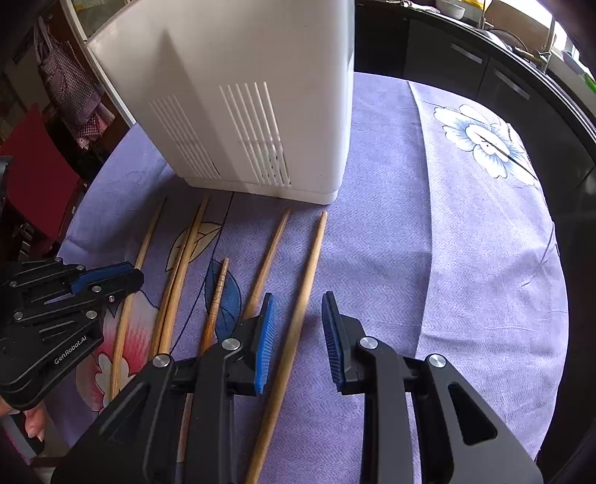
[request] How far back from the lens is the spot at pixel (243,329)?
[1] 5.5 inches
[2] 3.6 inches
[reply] [2] 3.6 inches
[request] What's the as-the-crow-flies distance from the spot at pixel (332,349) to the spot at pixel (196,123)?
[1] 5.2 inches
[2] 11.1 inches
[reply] [1] 5.2 inches
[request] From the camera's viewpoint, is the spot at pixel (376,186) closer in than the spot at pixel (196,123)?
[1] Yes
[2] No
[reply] [2] No
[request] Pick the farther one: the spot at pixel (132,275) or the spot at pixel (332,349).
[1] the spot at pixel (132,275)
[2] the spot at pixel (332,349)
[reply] [1] the spot at pixel (132,275)
